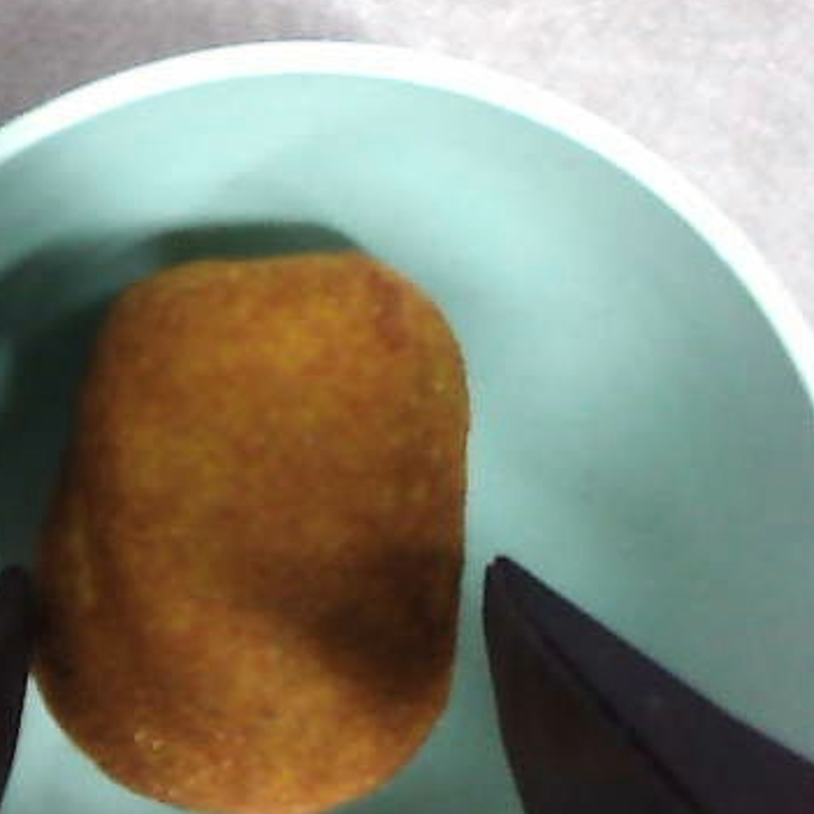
Q: In the gripper's own coordinates, how far up or down is the small dull yellowish-brown oval fruit from its approach axis? Measure in millimetres.
A: Up: 12mm.
